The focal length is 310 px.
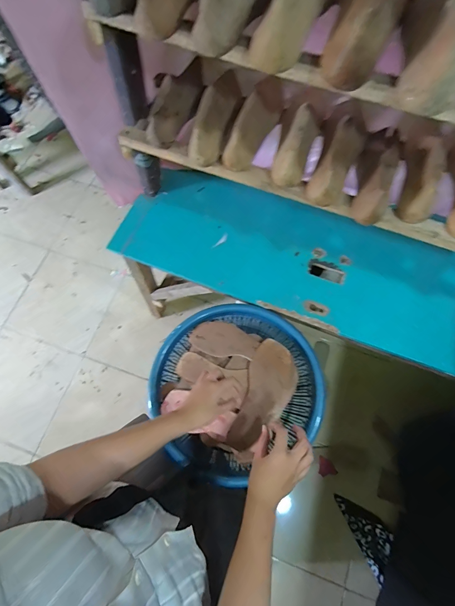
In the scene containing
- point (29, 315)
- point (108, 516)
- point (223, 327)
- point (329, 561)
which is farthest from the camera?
point (29, 315)

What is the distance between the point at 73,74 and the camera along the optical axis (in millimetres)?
575

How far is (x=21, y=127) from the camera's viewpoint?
172.9cm

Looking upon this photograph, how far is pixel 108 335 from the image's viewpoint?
1.325 meters

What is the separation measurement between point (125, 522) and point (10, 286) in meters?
1.362

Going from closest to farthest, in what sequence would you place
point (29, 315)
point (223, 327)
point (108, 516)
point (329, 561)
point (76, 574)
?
point (76, 574) → point (108, 516) → point (223, 327) → point (329, 561) → point (29, 315)

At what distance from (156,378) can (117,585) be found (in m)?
0.458

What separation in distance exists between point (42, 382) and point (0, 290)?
1.565 feet

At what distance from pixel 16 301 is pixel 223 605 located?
1400 mm

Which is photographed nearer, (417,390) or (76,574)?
(76,574)

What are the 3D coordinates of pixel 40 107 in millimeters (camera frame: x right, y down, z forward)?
(-1030, -1075, 1721)

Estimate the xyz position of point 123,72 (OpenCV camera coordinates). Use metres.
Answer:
(-0.182, -0.404, 0.548)

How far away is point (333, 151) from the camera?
0.505 meters

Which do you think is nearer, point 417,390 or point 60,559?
point 60,559

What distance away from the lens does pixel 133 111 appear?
0.638 meters

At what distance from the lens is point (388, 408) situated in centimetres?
115.9

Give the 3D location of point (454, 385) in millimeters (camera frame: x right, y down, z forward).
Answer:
(756, 275, 1045)

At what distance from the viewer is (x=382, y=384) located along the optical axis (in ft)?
3.914

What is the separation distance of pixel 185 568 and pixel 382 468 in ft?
3.137

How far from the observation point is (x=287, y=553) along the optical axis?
1073mm

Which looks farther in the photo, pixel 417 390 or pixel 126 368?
pixel 126 368

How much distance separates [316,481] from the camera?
1.147 m

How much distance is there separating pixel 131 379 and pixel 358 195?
1078mm
